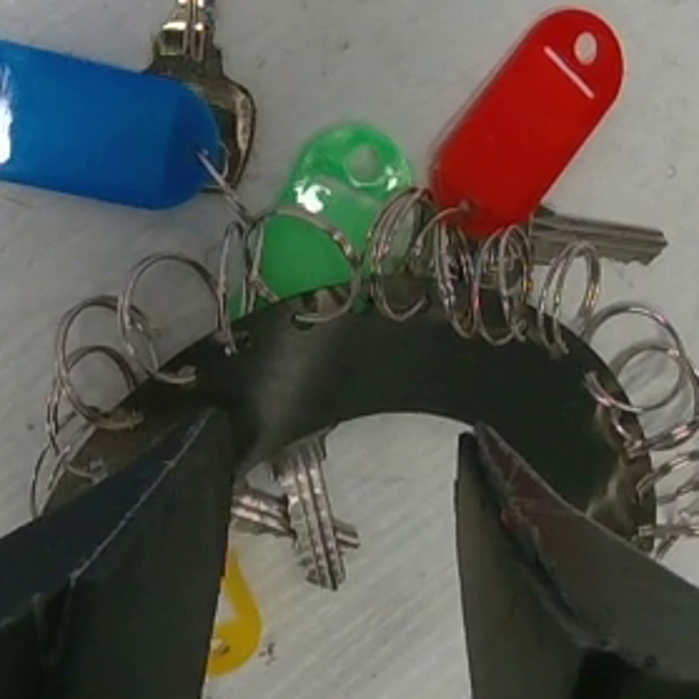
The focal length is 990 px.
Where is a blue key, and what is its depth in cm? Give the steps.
Position in the image: (8, 113)
Opposite edges: (54, 188), (79, 58)
Size in pixels = √((79 − 54)² + (188 − 58)²) = 132 px
True size ≈ 2.1 cm
Distance from the camera = focal length × true size / size in pixels = 990 × 2.1 / 132 = 15.8 cm
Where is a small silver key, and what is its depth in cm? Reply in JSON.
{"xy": [186, 41], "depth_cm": 16.5}
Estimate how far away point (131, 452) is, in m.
0.177
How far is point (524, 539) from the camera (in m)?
0.096
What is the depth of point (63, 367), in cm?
16.4
